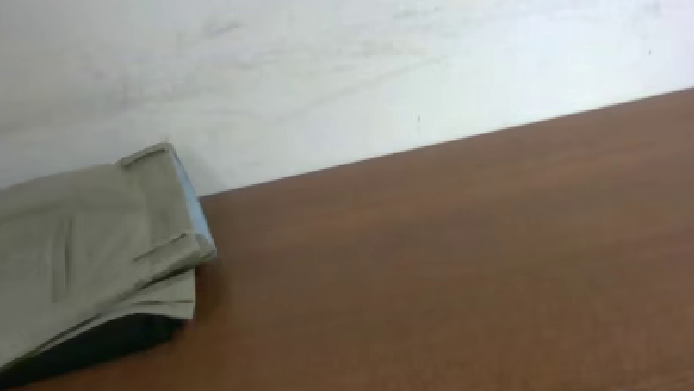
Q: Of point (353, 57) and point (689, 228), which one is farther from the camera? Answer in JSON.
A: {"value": "point (353, 57)"}
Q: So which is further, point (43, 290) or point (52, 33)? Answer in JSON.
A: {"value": "point (52, 33)"}
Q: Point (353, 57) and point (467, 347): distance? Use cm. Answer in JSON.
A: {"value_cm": 34.6}
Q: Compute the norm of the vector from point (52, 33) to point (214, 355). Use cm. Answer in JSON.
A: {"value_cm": 36.6}
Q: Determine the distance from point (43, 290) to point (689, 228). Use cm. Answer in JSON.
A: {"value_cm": 48.2}
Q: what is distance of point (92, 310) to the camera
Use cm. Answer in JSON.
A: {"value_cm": 38.8}
